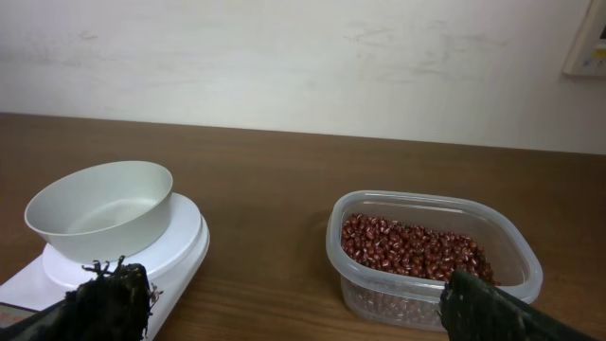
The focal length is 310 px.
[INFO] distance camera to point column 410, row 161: 52.9 cm
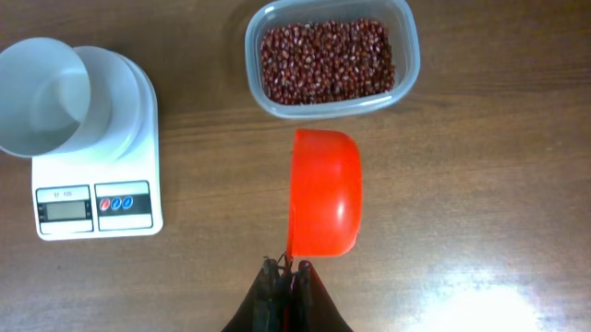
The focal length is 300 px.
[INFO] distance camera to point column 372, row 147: 34.1 cm
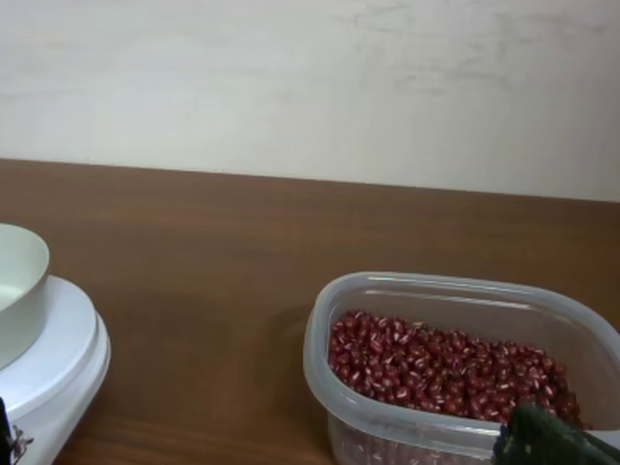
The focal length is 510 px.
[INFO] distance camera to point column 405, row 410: 22.3 cm
